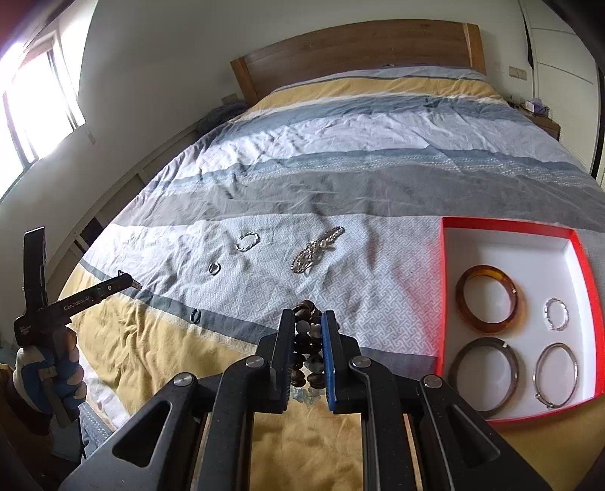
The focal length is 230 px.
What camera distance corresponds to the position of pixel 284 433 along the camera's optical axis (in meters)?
0.164

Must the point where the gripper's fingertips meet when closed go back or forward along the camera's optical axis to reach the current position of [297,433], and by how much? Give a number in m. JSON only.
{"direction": "forward", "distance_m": 0.032}

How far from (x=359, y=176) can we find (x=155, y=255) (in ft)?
1.442

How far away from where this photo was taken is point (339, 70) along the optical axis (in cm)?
121.4

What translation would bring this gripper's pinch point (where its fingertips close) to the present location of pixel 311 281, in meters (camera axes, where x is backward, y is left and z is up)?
(-0.142, -0.003, 0.009)

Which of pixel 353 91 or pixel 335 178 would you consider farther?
pixel 353 91

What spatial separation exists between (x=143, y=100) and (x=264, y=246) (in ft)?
5.810

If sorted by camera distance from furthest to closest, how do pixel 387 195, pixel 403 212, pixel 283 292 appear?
pixel 387 195, pixel 403 212, pixel 283 292

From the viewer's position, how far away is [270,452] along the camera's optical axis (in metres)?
0.151

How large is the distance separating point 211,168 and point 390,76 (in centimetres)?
108.3

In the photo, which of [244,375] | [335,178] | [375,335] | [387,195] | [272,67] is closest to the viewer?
[244,375]

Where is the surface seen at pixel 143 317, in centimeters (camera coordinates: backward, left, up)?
(-31.0, 27.5, -10.1)

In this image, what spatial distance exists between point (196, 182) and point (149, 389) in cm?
61.5

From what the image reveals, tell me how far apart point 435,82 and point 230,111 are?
59.57 inches

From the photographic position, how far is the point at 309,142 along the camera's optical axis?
60.4 centimetres

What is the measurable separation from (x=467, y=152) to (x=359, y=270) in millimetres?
386

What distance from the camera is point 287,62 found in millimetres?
1254

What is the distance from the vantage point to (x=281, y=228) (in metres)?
0.347

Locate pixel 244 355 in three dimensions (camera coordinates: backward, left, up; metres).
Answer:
(-0.228, 0.068, -0.105)

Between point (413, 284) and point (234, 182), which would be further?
point (234, 182)

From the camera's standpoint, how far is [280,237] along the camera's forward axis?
34.0cm

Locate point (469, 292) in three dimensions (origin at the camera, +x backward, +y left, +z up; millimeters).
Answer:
(-198, -166, -36)

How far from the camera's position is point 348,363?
0.243 feet

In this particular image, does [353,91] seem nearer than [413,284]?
No

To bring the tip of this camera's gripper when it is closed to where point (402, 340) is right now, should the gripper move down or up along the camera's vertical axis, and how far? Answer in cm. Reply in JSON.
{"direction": "down", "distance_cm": 4.1}

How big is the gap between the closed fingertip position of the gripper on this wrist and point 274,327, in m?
0.127

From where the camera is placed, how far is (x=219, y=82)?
58.32 inches
